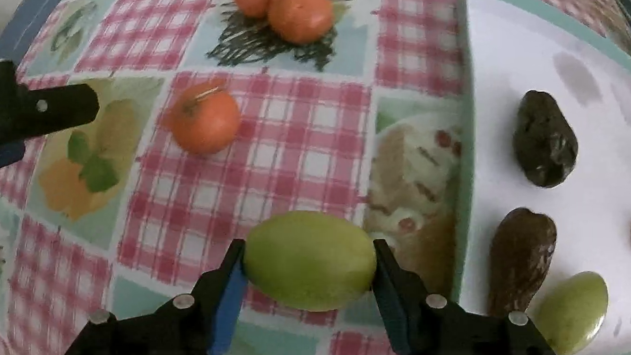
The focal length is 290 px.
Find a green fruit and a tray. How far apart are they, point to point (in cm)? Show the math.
Green fruit: pixel (308, 260), depth ≈ 9.0 cm
Tray: pixel (519, 42), depth ≈ 14.6 cm
Offset across the image ≈ 18.8 cm
Depth offset = 14.6 - 9.0 = 5.6 cm
Total distance = sqrt(offset across the image^2 + depth offset^2) = sqrt(18.8^2 + 5.6^2) = 19.6 cm
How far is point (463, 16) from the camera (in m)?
0.135
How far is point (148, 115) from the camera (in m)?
0.157
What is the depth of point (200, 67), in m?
0.163
